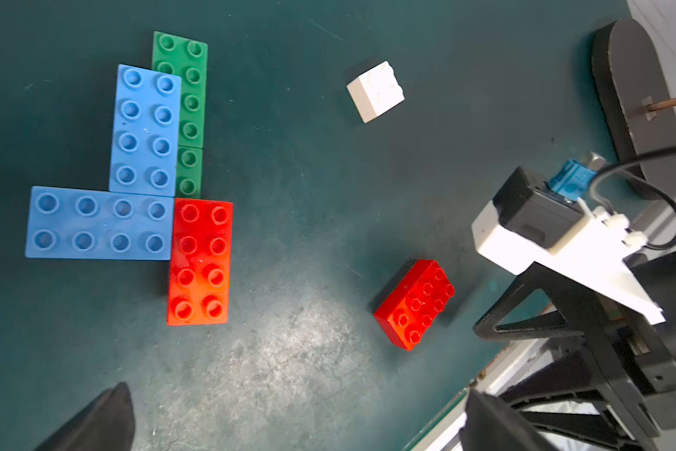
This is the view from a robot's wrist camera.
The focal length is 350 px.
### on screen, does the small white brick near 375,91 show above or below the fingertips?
Above.

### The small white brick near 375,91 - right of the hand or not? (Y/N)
Y

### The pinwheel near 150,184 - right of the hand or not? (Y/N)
N

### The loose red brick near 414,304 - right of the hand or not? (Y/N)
Y

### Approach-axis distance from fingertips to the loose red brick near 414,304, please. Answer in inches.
About 5.8 inches.

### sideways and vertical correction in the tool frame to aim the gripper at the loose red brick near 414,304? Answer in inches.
3.5 inches right, 3.5 inches down.

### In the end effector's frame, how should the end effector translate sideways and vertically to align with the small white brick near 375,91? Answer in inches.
2.3 inches right, 1.9 inches up.

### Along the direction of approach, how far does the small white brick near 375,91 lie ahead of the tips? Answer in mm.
218 millimetres forward.

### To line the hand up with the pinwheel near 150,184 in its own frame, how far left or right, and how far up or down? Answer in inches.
3.0 inches left, 0.8 inches up.

